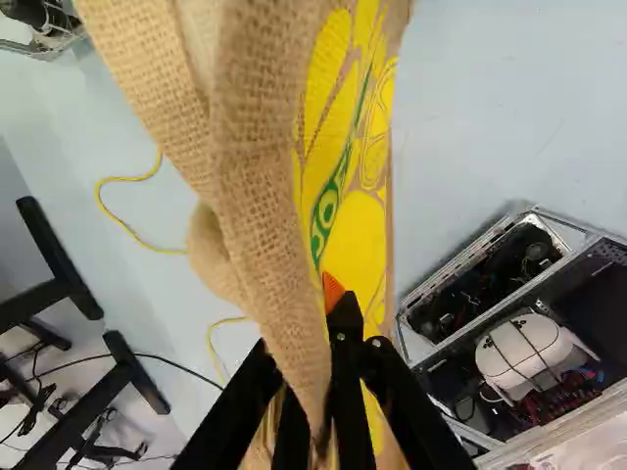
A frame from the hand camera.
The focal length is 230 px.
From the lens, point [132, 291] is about 102.1 cm away.
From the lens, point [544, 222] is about 64.4 cm away.
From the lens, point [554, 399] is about 39.2 cm away.
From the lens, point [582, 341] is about 41.4 cm away.
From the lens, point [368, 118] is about 20.2 cm away.
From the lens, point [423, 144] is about 68.6 cm away.
